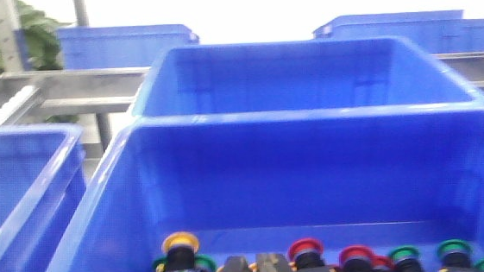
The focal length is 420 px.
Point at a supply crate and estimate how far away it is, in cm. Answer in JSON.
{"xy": [378, 72], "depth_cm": 76.9}
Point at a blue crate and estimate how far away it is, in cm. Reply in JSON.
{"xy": [29, 166], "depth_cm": 48.5}
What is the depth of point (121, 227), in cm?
40.3
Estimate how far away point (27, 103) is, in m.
1.055
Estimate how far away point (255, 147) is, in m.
0.486
